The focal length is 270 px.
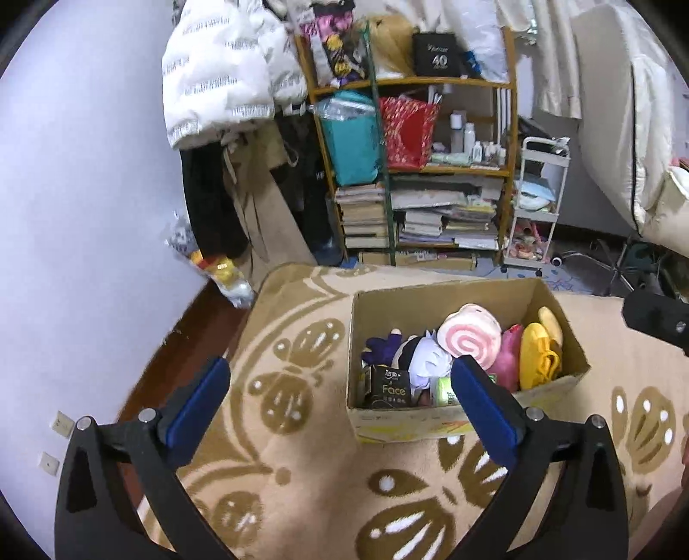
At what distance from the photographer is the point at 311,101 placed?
730mm

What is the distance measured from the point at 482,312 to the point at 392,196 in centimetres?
78.1

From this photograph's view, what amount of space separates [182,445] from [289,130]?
3.517ft

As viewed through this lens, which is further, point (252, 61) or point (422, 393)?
point (252, 61)

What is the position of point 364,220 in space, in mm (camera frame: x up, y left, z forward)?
(233, -92, 1000)

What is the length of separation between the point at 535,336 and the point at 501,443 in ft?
0.723

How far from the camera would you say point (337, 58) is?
24.30 inches

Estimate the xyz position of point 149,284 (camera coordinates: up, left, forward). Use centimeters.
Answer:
(-1.2, 75.2, 84.8)

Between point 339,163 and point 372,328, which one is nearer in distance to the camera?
point 372,328

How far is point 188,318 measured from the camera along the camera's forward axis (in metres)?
1.050

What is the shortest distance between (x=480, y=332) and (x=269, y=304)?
0.385 m

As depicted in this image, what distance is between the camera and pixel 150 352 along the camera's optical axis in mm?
862

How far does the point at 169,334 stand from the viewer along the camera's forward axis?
953mm

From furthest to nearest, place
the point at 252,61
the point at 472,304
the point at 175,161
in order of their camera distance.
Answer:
the point at 175,161
the point at 252,61
the point at 472,304

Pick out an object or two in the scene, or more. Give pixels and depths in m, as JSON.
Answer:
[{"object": "white-and-purple plush", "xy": [420, 356], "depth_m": 0.278}, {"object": "white jacket", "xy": [219, 73], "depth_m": 0.446}, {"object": "cardboard box", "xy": [439, 424], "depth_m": 0.208}, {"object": "pink swirl plush roll", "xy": [471, 340], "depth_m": 0.260}, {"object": "white cart", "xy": [534, 207], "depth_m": 0.747}, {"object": "yellow plush", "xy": [538, 356], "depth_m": 0.204}]

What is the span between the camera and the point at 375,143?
2.544 ft

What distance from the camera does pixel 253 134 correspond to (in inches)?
30.37

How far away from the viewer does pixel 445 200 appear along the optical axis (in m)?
0.915
